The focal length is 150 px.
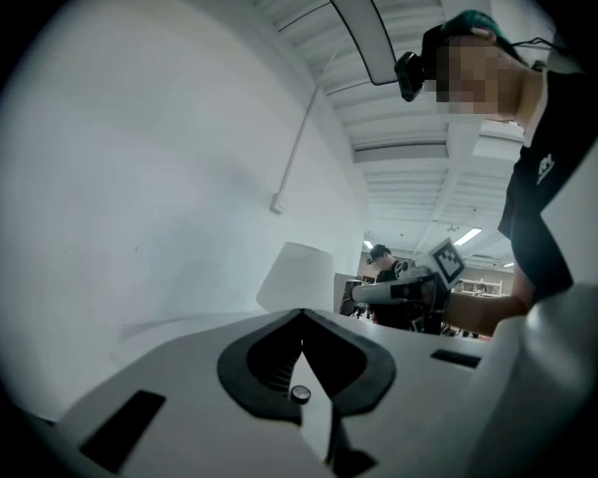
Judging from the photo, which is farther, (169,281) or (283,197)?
(283,197)

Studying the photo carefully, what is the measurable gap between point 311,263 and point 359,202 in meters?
1.943

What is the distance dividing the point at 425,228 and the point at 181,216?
167.56 inches

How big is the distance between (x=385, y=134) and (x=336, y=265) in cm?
158.5

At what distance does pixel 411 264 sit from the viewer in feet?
0.748

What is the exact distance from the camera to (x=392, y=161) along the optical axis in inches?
57.28

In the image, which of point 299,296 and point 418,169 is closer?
point 299,296

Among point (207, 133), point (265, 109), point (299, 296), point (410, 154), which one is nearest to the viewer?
point (299, 296)

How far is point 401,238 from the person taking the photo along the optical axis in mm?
3900

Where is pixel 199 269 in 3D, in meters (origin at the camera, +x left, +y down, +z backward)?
(0.380, 0.115, -0.493)

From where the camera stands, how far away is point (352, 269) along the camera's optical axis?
1.972m

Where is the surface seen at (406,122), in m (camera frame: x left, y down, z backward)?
(-1.088, -1.190, -1.048)

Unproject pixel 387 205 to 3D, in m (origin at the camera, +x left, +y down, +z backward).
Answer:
(-1.819, -0.687, -2.726)

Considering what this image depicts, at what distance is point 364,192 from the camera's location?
2.185 m

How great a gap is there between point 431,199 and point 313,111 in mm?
2458

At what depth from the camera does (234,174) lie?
56.4 cm

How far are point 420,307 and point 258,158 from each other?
779mm

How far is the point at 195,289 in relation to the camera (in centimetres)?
48.1

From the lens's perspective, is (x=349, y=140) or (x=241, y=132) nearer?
(x=241, y=132)

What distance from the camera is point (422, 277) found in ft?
0.571

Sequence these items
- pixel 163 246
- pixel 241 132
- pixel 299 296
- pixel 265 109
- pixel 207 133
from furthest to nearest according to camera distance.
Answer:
1. pixel 265 109
2. pixel 241 132
3. pixel 207 133
4. pixel 163 246
5. pixel 299 296

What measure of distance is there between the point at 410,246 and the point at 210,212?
5.610 metres

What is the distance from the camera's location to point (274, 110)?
656 millimetres
